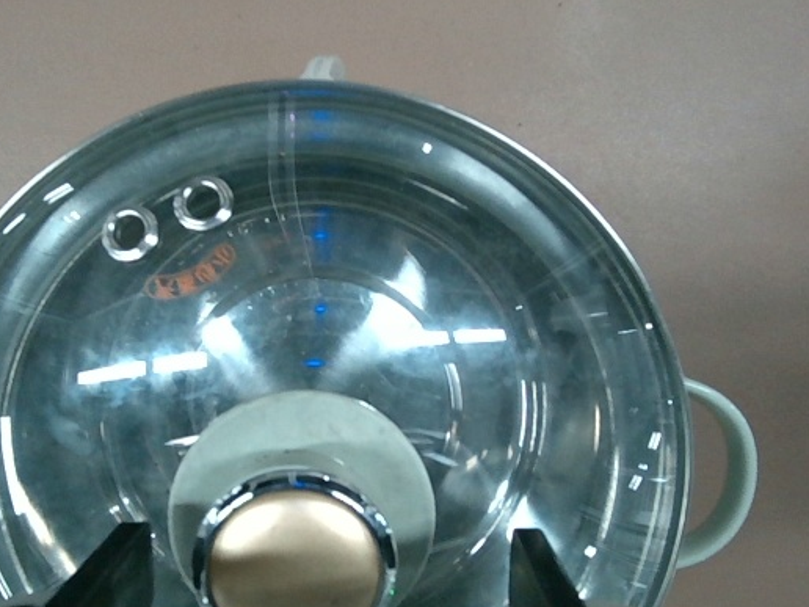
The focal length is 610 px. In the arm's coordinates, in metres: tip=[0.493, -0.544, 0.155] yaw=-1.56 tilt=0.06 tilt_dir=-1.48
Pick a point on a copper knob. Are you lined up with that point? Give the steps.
Copper knob: pixel (297, 577)
Spot straight below the gripper: (332, 559)
Gap right in the image ~ -0.007 m
Gap up in the image ~ 0.011 m (measured parallel to the ground, though from here the point appears below the landing spot)
Image right, in the arm's axes = (cos(yaw), sin(yaw)) = (cos(-1.56), sin(-1.56)) = (0.011, -1.000)
Image up, in the arm's axes = (-sin(yaw), cos(yaw)) = (1.000, 0.011)
Move = gap right * image right + gap up * image up = -0.007 * (0.011, -1.000) + 0.011 * (1.000, 0.011) = (0.011, 0.007) m
Target = tip + move = (0.493, -0.544) + (0.011, 0.007) = (0.504, -0.537) m
Length of the move = sqrt(0.011**2 + 0.007**2) = 0.013 m
Lined up (within 0.02 m)? 0.013 < 0.02, so yes
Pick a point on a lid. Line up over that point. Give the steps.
Lid: pixel (334, 308)
Spot straight below the gripper: (332, 559)
Gap right in the image ~ 0.003 m
Gap up in the image ~ 0.068 m
Image right, in the arm's axes = (cos(yaw), sin(yaw)) = (cos(-1.56), sin(-1.56)) = (0.011, -1.000)
Image up, in the arm's axes = (-sin(yaw), cos(yaw)) = (1.000, 0.011)
Move = gap right * image right + gap up * image up = 0.003 * (0.011, -1.000) + 0.068 * (1.000, 0.011) = (0.068, -0.002) m
Target = tip + move = (0.493, -0.544) + (0.068, -0.002) = (0.561, -0.546) m
Length of the move = sqrt(0.068**2 + (-0.002)**2) = 0.068 m
Lined up to begin with (within 0.02 m)? 0.068 >= 0.02, so no
